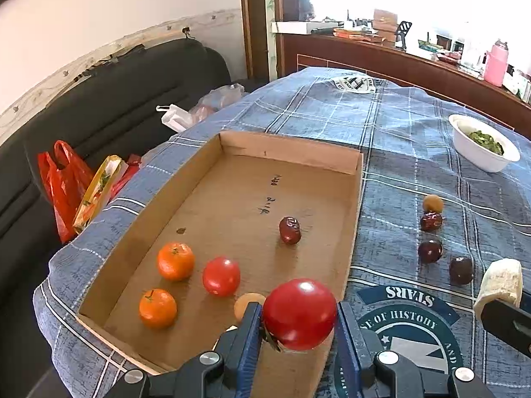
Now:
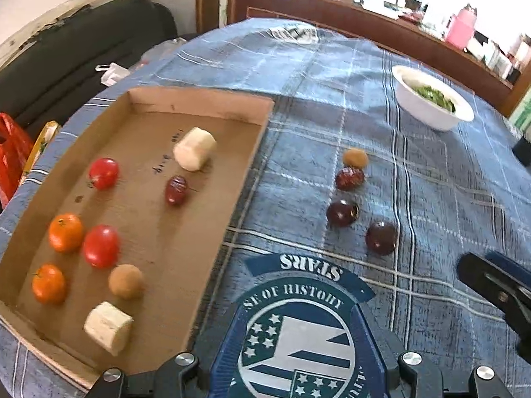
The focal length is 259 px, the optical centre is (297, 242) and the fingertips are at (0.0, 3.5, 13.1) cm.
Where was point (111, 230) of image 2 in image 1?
[231, 261]
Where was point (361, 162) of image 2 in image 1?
[439, 207]
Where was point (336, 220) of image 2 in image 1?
[426, 257]
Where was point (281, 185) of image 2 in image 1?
[377, 228]
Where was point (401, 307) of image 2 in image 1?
[479, 326]
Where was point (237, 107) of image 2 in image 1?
[328, 157]
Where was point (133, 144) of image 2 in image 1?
[230, 185]
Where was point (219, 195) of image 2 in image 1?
[327, 236]
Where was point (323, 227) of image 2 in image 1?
[416, 263]
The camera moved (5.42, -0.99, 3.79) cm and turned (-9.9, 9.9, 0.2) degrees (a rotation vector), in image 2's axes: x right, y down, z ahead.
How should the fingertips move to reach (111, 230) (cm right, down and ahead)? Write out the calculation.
Match in image 1: (231, 261)
Lens distortion: too large to triangulate
Depth: about 16.6 cm
Right of the camera: about -14.7 cm
Down from the camera: about -1.0 cm
From the fingertips = (right, down, depth) - fingertips = (-14.7, -1.0, 16.6) - (0.0, 3.5, 13.1) = (-14.7, -4.5, 3.5) cm
Between the fingers? no
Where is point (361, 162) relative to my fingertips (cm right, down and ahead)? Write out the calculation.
Match in image 1: (439, 207)
Lens distortion: too large to triangulate
Depth: about 25.3 cm
Right of the camera: about 6.6 cm
Down from the camera: about -8.2 cm
From the fingertips = (right, down, depth) - fingertips = (6.6, -8.2, 25.3) - (0.0, 3.5, 13.1) = (6.6, -11.7, 12.2) cm
Between the fingers? no
